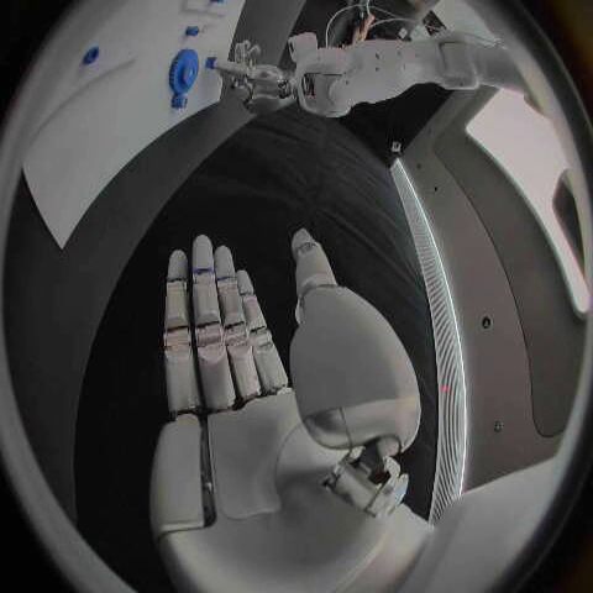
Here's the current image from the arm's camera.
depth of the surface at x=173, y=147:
0.21 meters.
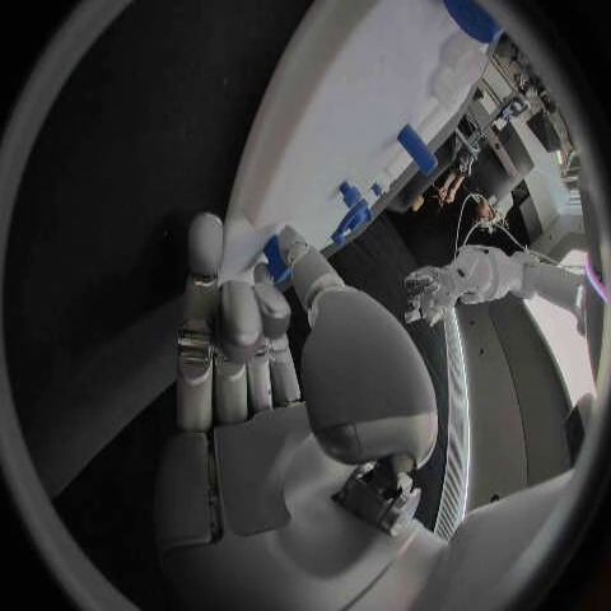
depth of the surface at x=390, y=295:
1.31 meters.
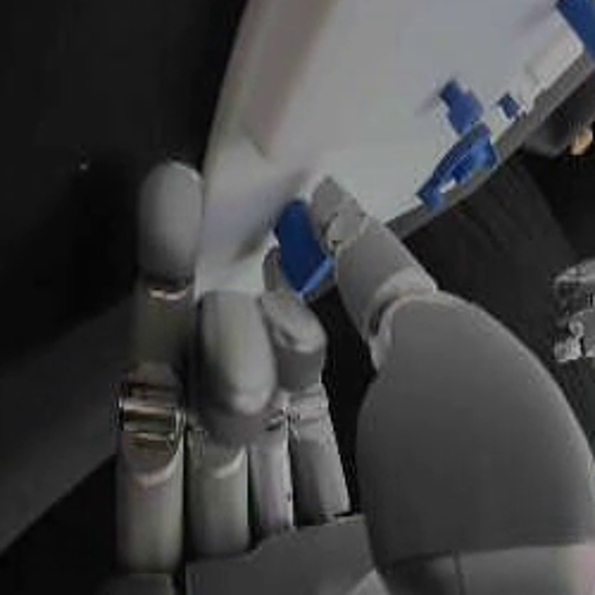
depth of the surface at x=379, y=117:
0.09 meters.
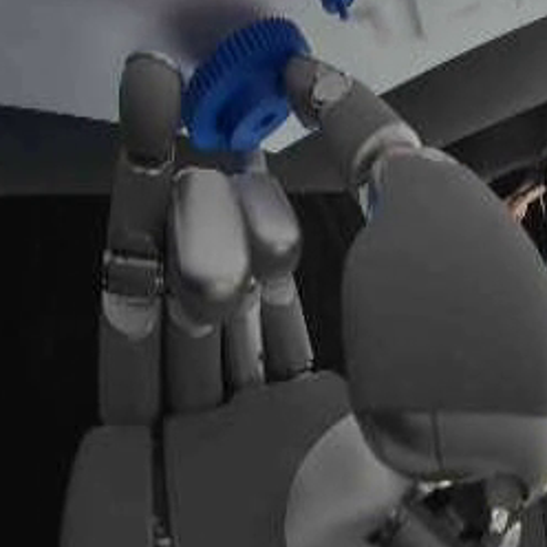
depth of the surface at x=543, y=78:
0.26 meters.
